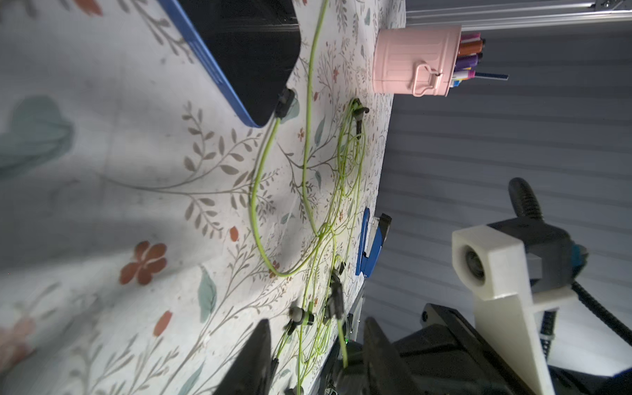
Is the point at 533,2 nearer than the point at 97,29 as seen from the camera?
No

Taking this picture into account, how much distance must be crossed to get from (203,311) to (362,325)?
0.777 meters

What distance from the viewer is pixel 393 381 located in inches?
2.54

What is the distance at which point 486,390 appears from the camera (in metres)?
0.116

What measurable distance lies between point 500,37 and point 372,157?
48.3cm

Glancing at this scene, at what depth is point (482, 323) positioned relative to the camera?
5.84 inches

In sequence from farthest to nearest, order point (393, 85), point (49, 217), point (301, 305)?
point (393, 85) → point (301, 305) → point (49, 217)

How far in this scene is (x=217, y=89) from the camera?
0.347 feet

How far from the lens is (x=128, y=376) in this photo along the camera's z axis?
90mm

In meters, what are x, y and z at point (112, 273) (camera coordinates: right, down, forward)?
(-0.069, 0.024, 0.079)

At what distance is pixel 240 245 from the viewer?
0.140 meters

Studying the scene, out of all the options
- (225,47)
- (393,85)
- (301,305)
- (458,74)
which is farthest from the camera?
(393,85)

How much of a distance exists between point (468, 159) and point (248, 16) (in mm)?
704

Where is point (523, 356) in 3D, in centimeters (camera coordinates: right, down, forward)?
(10.6, 7.6, 12.1)

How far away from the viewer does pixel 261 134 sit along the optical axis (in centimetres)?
14.2

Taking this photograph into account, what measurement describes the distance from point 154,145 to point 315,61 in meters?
0.146

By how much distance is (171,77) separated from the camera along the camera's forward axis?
0.086 meters

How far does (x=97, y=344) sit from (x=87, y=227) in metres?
0.039

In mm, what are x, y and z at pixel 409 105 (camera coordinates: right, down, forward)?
(274, -254, 693)

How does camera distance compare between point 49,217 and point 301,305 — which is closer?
point 49,217

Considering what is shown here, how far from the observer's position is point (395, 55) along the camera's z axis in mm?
355

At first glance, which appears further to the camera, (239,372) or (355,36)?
(355,36)

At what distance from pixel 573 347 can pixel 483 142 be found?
0.529 meters
